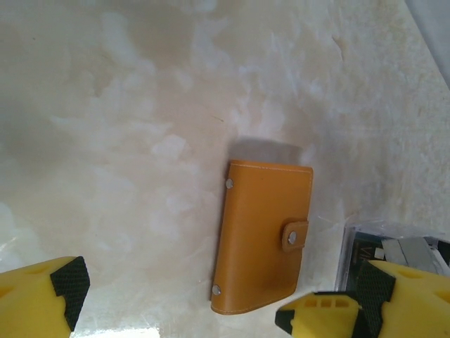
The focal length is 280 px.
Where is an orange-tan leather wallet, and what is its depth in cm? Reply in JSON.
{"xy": [264, 223], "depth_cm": 19.1}
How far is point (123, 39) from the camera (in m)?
0.138
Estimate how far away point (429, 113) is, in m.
0.419
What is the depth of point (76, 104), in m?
0.129
